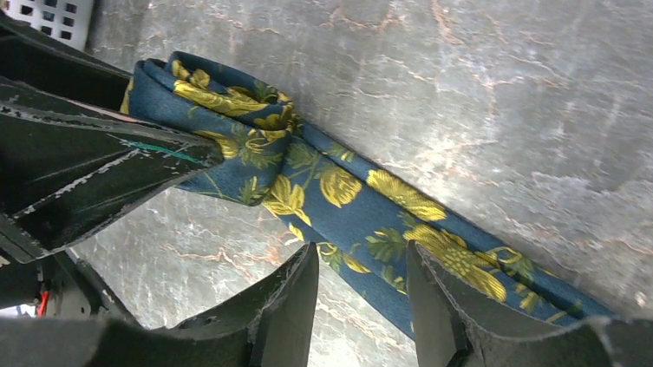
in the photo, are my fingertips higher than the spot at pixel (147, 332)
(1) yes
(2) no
1

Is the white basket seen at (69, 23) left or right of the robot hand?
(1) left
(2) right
1

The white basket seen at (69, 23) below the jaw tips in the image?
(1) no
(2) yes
1

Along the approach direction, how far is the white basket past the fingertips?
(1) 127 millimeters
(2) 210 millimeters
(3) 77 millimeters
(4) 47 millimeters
2

